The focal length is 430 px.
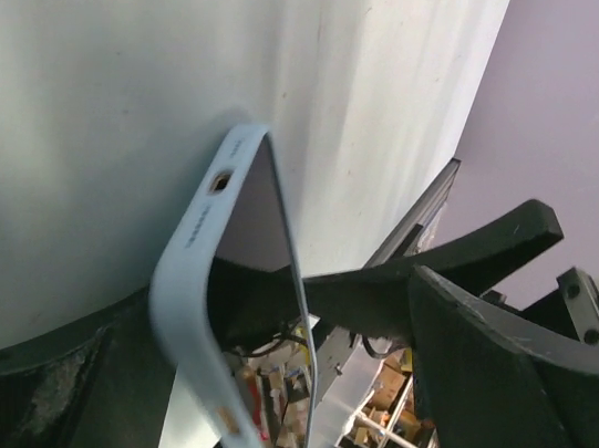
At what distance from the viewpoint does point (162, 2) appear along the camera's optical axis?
10.0 centimetres

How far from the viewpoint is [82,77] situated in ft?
0.297

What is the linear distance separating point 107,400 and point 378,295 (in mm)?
140

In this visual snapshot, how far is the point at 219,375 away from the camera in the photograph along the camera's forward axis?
11.2cm

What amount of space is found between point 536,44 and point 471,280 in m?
0.564

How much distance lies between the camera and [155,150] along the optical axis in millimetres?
117

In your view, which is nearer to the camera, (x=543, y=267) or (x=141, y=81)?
(x=141, y=81)

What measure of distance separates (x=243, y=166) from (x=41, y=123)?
54 mm

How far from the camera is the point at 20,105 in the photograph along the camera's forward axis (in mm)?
82

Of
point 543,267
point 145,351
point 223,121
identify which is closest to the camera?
point 145,351

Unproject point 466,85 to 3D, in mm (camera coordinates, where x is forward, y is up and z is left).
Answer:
(514, 165, -200)

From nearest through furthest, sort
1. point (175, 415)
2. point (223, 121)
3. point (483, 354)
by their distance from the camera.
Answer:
point (483, 354) < point (223, 121) < point (175, 415)

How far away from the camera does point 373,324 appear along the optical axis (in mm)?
218

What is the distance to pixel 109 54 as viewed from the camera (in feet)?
0.308

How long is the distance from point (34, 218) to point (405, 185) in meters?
0.379

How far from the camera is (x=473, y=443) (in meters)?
0.089

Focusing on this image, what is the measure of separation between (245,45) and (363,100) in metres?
0.117

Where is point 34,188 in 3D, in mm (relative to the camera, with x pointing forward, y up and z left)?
(91, 8, 56)

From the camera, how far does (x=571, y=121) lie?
62.9 centimetres

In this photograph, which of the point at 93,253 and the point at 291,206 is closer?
the point at 93,253

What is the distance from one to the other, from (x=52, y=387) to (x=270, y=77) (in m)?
0.117

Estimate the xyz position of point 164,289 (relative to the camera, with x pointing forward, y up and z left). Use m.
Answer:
(0.102, -0.015, 0.032)

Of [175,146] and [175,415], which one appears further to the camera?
[175,415]
